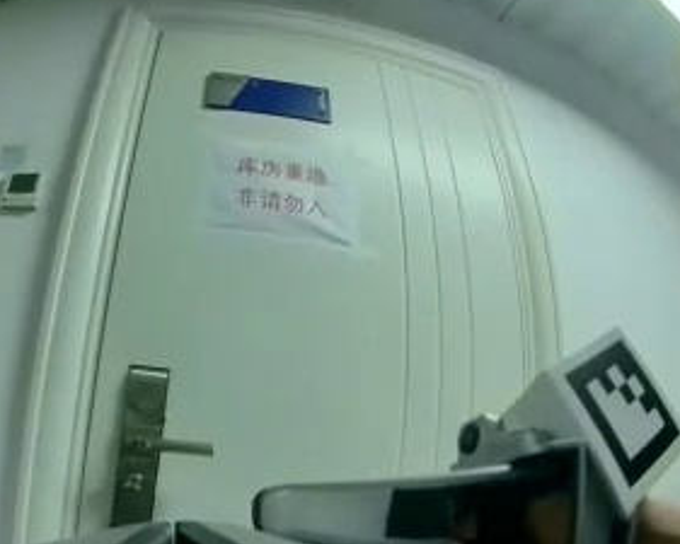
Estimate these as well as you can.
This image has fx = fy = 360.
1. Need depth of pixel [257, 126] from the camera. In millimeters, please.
Roughly 799 mm.
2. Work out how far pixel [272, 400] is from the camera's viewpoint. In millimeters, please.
That's 608 mm.
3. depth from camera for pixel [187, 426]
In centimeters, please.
Close to 53.3 cm.
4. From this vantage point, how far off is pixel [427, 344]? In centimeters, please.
76.6 cm from the camera.
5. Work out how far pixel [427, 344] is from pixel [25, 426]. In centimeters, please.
My estimate is 76.5 cm.
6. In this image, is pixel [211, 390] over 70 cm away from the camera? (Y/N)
N.
